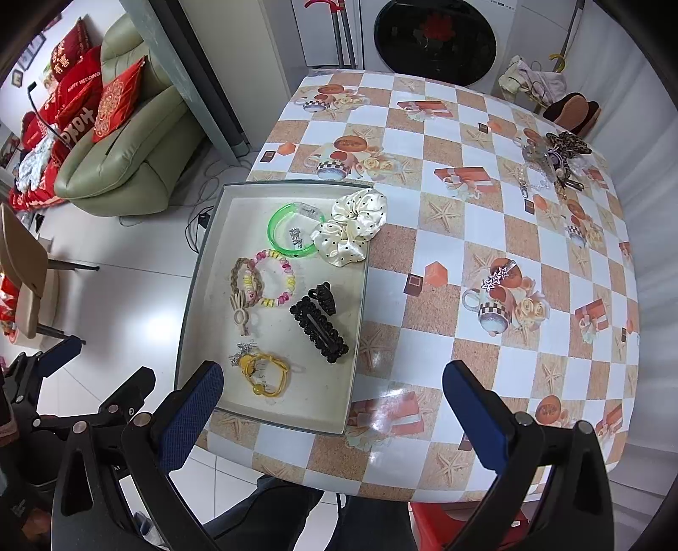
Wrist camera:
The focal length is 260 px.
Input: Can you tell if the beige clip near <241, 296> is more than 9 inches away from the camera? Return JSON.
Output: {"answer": true}
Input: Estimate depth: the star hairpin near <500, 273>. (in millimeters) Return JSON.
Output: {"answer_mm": 285}
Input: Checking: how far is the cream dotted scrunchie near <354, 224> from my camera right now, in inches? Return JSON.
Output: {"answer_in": 10.8}
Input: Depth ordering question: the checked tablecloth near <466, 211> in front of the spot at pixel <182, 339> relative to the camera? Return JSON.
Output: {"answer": false}
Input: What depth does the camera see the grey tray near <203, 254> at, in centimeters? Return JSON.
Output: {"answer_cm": 30.9}
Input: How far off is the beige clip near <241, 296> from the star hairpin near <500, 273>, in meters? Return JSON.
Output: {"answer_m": 0.330}
